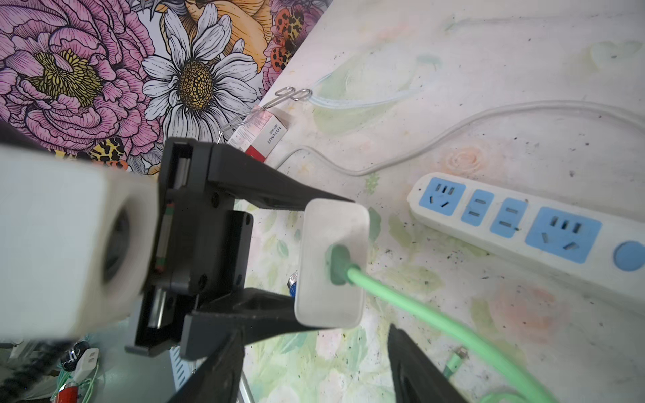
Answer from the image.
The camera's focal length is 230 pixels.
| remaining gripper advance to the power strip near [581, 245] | 0.08 metres. |
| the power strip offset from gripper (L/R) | Right: 0.20 metres. |
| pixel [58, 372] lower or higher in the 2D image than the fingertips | Lower. |
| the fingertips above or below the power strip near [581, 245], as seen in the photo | Below. |
